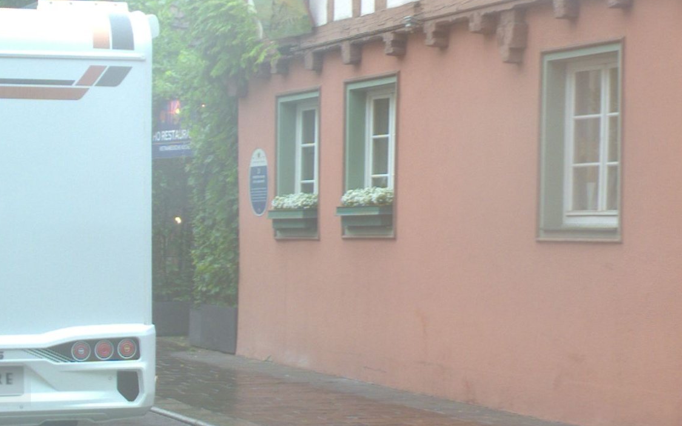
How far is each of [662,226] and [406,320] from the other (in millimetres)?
3948

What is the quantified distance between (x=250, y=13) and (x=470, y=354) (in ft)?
16.3

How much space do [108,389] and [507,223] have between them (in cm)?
475

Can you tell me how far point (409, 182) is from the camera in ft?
56.8

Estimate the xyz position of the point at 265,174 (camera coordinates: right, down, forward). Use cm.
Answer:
(-73, -37, 2003)

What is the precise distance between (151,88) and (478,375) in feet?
16.5

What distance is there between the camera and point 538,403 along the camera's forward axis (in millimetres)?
14744

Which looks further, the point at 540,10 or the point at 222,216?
the point at 222,216

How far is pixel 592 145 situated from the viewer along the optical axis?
14.6 m

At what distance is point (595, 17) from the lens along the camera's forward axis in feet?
46.5

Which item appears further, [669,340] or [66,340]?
[669,340]

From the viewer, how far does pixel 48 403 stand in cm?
1127

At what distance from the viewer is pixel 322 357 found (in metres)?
18.6

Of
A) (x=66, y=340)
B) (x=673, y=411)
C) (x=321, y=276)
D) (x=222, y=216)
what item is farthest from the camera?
(x=222, y=216)

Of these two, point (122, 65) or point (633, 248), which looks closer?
point (122, 65)

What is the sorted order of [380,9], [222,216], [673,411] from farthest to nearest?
[222,216] > [380,9] > [673,411]

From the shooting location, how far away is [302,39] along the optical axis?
18.5 m

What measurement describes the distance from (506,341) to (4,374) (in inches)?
203

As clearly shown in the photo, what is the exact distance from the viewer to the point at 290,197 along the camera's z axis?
1940 cm

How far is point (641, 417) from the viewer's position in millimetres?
13519

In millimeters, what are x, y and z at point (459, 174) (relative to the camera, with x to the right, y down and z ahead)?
(913, -294, 16037)

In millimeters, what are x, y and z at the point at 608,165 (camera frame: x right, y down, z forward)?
(1858, -325, 14482)

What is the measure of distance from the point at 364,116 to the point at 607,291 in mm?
4412
